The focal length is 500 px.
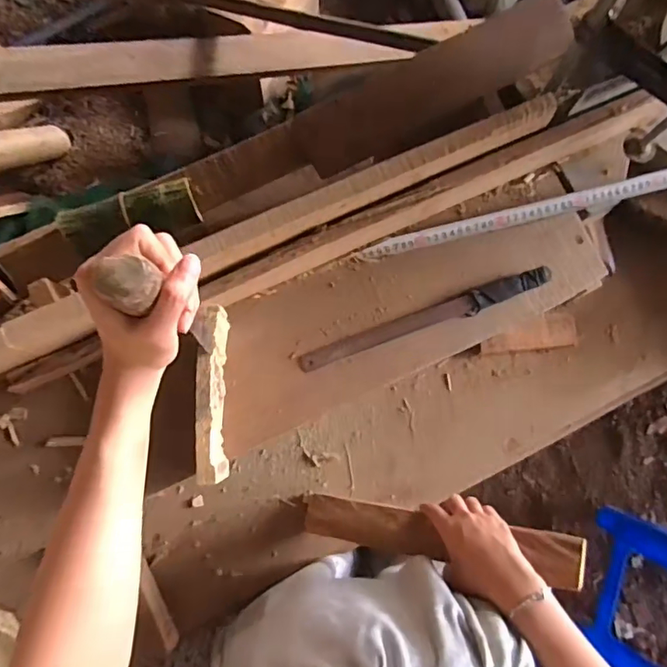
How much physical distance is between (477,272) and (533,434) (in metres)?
0.231

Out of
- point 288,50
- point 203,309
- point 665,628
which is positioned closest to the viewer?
point 203,309

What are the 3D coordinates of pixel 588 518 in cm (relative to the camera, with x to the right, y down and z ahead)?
(62.1, 45.1, 117.7)

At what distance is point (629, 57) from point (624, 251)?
236 millimetres

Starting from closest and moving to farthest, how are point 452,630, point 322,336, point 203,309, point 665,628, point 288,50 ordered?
point 452,630, point 203,309, point 322,336, point 288,50, point 665,628

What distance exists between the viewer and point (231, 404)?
56.6cm

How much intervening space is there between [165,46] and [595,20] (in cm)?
67.3

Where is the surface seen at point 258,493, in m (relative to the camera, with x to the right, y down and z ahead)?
(-0.094, 0.201, 0.631)

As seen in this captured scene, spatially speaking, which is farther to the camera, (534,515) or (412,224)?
(534,515)

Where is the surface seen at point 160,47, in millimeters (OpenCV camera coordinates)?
(-284, -470, 867)

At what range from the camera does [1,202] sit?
1188mm

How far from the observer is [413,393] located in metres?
0.650

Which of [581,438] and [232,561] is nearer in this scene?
[232,561]

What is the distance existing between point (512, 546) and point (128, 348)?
370mm

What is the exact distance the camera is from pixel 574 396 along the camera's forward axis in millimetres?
655

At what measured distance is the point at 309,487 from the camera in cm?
63.1

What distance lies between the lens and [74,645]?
29.4cm

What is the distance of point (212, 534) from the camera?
62.7cm

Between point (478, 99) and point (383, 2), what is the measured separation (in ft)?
4.024

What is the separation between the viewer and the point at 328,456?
0.638 meters

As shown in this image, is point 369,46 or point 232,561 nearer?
point 232,561

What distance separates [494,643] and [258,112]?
133.9 centimetres

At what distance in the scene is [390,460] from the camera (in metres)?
0.634
